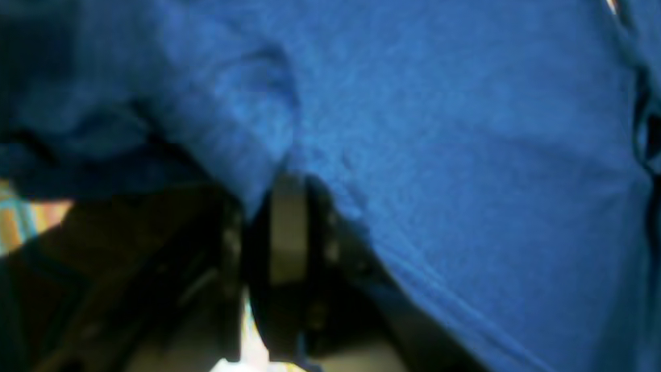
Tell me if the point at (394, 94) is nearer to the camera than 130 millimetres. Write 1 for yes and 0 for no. 0
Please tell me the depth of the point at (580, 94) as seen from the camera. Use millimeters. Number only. 283
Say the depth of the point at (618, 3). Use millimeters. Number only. 312
